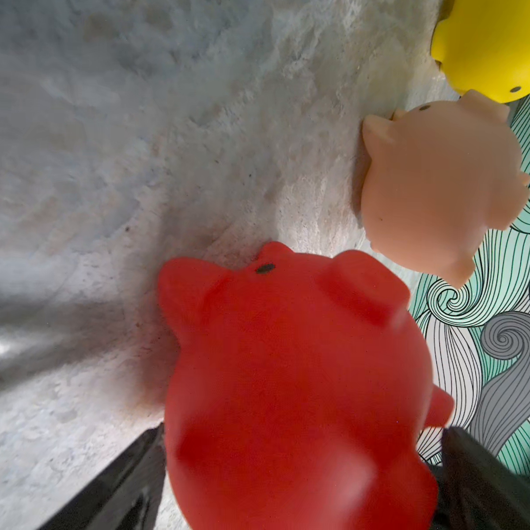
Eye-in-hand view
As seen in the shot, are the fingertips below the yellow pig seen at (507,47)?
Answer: yes
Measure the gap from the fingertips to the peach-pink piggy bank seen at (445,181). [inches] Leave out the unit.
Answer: 6.5
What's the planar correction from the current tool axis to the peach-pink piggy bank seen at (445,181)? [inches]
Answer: 3.5 to the right / 2.0 up
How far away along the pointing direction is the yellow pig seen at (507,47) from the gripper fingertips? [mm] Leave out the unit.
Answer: 219
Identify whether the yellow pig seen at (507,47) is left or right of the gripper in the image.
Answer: right
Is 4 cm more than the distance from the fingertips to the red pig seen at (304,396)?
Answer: yes
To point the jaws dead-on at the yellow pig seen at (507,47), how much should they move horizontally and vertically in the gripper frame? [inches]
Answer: 6.3 to the right / 5.1 up
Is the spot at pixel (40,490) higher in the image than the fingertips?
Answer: no
